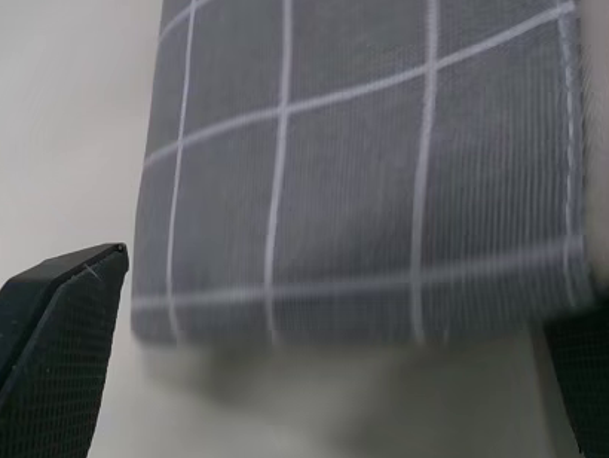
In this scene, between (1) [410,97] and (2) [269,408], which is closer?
(1) [410,97]

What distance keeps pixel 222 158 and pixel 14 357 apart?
0.067 meters

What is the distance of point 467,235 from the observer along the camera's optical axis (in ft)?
0.260

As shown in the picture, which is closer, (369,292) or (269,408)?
(369,292)

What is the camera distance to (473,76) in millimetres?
84

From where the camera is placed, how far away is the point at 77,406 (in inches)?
3.06

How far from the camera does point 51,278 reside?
0.074 meters

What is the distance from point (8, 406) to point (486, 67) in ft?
0.243

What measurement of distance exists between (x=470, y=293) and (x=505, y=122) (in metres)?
0.023

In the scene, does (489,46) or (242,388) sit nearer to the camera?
(489,46)

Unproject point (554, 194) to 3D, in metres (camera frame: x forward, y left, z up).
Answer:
(0.074, -0.031, 0.004)

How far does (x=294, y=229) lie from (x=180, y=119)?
5.1cm

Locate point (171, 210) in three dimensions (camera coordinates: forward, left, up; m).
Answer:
(0.129, 0.030, 0.004)

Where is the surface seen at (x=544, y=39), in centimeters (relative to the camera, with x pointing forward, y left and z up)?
(7.9, -3.2, 2.5)

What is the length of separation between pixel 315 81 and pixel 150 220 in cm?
5.3

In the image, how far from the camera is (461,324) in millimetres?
82

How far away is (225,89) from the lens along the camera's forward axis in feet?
0.413

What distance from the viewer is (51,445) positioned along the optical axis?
6.9 cm

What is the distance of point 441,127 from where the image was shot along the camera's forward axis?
0.086 meters

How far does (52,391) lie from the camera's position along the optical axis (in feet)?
0.229
